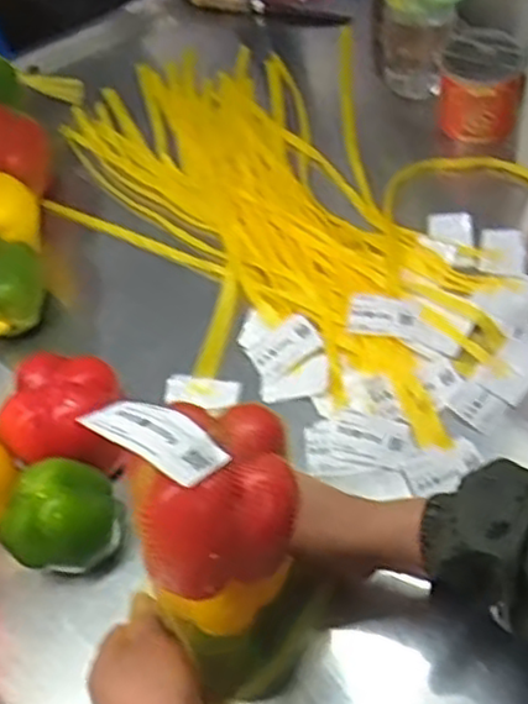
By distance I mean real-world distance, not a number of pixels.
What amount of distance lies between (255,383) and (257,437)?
303 mm

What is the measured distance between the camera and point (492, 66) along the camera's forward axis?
0.819m

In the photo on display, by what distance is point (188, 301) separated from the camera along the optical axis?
31.07 inches

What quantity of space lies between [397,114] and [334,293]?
1.024 ft

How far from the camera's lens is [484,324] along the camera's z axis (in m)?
0.717

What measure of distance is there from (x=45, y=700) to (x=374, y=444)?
312 millimetres

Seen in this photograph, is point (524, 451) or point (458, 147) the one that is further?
point (458, 147)

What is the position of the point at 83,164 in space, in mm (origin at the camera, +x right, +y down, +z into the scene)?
(-197, -207, 909)

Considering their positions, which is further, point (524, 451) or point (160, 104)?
point (160, 104)

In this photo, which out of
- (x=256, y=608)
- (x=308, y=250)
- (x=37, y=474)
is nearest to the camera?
(x=256, y=608)

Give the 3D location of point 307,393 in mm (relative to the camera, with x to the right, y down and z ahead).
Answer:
(38, 36, 700)

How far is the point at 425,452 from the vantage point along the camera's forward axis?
25.57 inches

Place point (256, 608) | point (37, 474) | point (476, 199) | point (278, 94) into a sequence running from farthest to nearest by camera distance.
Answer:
point (278, 94)
point (476, 199)
point (37, 474)
point (256, 608)

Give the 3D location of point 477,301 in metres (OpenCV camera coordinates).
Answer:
(0.197, -0.046, 0.726)

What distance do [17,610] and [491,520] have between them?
14.81 inches

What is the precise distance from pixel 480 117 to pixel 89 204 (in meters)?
0.427

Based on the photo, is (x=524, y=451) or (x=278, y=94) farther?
(x=278, y=94)

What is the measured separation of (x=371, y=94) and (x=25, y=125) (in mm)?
428

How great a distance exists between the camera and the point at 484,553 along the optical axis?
0.456m

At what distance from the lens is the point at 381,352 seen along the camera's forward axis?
2.291 feet

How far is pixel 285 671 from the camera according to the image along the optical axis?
1.879 feet

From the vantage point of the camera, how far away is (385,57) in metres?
0.986

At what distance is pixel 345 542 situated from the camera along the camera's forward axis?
51.9cm
